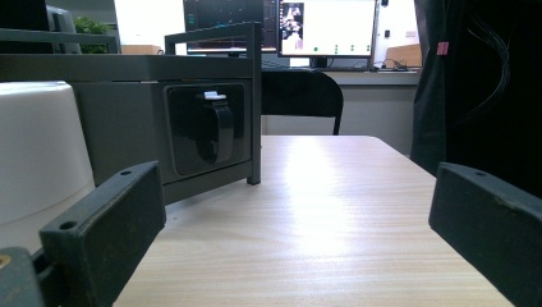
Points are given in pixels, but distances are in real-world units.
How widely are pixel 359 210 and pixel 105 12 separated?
16.874ft

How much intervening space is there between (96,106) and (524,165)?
144.2 centimetres

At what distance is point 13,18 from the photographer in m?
1.211

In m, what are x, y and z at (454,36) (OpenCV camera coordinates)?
(0.771, -0.493, 1.150)

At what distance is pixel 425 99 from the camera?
1250 millimetres

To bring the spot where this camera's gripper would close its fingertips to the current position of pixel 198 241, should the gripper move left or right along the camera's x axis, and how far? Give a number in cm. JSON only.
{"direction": "left", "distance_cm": 6.5}

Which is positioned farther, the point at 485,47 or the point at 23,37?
the point at 485,47

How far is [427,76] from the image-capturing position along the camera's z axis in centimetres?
123.2

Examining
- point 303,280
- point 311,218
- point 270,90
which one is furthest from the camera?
point 270,90

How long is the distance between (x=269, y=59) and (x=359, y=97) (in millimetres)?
744

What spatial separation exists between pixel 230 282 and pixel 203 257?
34 mm

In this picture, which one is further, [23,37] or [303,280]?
[23,37]

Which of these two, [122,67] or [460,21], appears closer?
[122,67]

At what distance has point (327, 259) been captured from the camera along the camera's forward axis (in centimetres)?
20.1

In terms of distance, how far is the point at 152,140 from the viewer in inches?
9.16

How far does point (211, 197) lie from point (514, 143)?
1.310 m

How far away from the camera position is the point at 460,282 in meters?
0.180

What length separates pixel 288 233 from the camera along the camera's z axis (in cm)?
23.4

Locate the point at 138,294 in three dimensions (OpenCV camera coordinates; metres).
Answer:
(-0.079, 0.084, 0.165)

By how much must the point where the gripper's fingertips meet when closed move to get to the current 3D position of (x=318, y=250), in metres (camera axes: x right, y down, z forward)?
(0.028, 0.065, 0.099)

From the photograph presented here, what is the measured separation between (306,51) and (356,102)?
47.4cm

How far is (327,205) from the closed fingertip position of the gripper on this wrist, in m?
0.184

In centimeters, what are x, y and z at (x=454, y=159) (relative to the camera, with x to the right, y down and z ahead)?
(83.9, 2.2, 125.3)

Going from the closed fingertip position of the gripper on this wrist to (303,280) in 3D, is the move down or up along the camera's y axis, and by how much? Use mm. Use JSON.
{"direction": "down", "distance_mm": 74}

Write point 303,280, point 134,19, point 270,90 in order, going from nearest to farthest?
1. point 303,280
2. point 270,90
3. point 134,19

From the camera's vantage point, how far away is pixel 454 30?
1143 mm

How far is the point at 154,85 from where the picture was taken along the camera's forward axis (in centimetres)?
22.2
